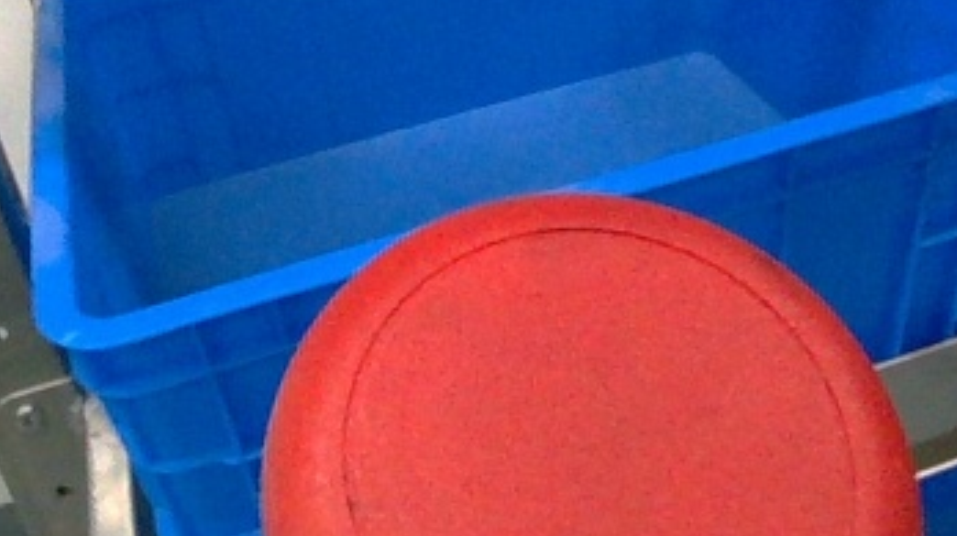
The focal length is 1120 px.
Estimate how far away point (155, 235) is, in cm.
66.1
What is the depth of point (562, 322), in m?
0.067
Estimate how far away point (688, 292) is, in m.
0.068
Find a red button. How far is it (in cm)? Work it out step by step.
Location: (595, 515)
Opposite edges: (265, 518), (919, 518)
Apparent span = 919 - 265 = 654 px
Physical span: about 3.8 cm
Distance = focal length * physical span / apparent span = 1120 * 3.8 / 654 = 6.5 cm
